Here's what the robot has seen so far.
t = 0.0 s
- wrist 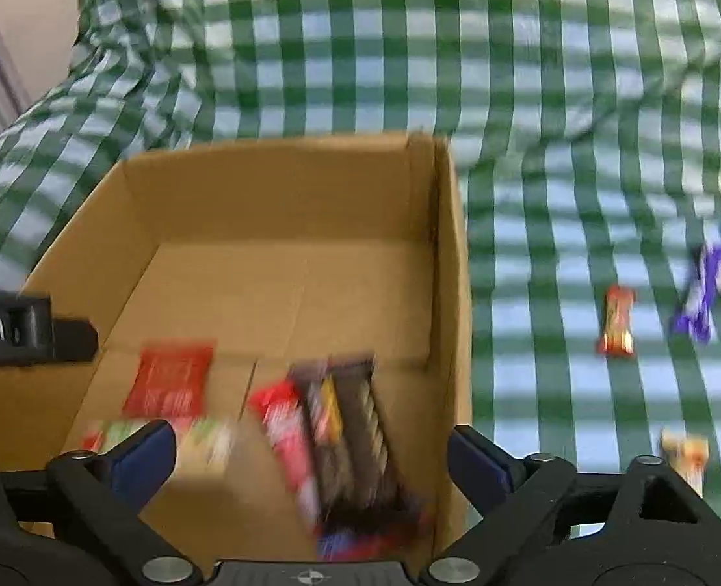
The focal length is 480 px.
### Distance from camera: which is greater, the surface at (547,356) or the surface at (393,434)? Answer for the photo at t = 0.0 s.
surface at (547,356)

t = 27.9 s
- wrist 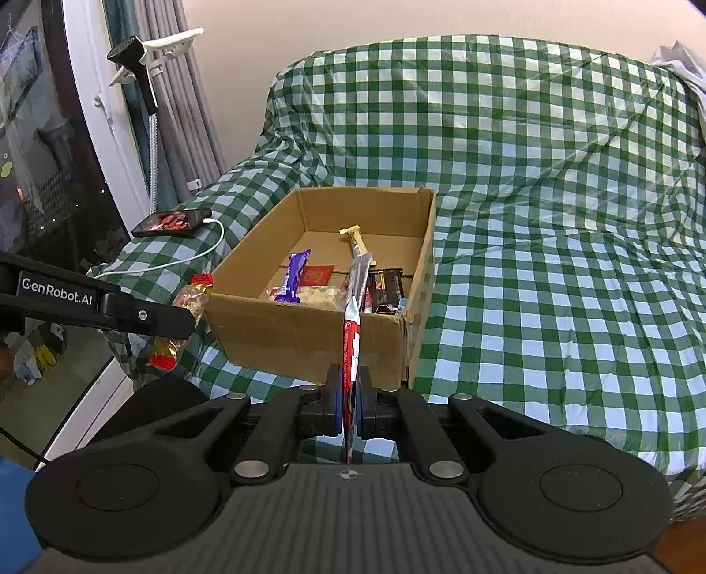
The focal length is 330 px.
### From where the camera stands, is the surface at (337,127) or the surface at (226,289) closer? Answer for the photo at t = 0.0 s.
surface at (226,289)

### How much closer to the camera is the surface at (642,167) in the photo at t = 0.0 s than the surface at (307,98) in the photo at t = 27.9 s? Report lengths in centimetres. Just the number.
26.7

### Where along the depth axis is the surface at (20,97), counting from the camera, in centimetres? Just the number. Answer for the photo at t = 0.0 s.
77.9

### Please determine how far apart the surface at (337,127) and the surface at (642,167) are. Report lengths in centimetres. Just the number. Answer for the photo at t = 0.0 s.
36.3

